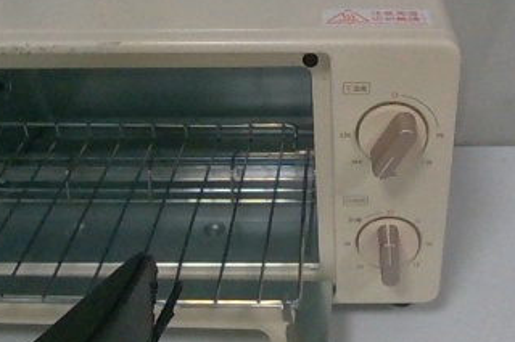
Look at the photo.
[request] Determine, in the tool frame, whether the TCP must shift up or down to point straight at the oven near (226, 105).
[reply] down
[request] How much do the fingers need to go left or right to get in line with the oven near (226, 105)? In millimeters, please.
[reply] 97 to the left
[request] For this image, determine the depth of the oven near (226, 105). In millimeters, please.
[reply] 502
